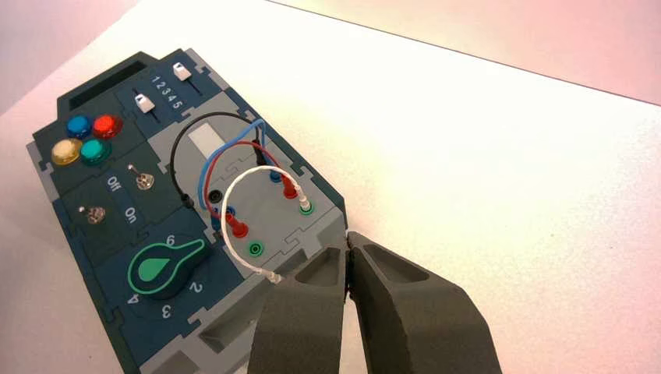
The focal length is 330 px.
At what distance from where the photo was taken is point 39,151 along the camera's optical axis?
0.37m

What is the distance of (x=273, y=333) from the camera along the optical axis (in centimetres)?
7.0

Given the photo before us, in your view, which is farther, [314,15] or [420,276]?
[314,15]

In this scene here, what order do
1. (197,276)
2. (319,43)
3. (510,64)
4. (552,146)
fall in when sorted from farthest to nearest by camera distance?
(319,43), (510,64), (552,146), (197,276)

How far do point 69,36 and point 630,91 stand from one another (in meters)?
0.84

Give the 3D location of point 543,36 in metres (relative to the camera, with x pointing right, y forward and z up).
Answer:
(0.251, 0.383, 0.174)

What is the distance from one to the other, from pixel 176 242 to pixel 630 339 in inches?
16.09

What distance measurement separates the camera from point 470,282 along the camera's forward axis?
326 millimetres

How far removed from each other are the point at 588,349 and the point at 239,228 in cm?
32.3

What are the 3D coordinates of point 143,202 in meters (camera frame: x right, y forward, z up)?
(-0.179, 0.320, -0.016)

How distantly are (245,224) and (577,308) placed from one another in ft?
1.03

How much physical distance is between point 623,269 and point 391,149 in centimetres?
25.6

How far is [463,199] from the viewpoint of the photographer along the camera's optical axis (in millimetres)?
364

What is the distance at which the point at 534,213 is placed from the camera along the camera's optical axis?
0.35 m

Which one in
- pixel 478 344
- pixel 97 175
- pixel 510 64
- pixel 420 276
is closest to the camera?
pixel 478 344

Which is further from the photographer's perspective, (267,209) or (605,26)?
(605,26)

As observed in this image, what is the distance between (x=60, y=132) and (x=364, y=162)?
1.162 feet

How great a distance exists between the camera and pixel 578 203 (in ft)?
1.14

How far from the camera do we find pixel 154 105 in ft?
1.25

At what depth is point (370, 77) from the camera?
0.46m

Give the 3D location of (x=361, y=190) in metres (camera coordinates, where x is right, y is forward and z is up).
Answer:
(0.038, 0.387, -0.006)

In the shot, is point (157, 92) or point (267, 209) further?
point (157, 92)

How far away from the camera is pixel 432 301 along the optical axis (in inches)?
3.06
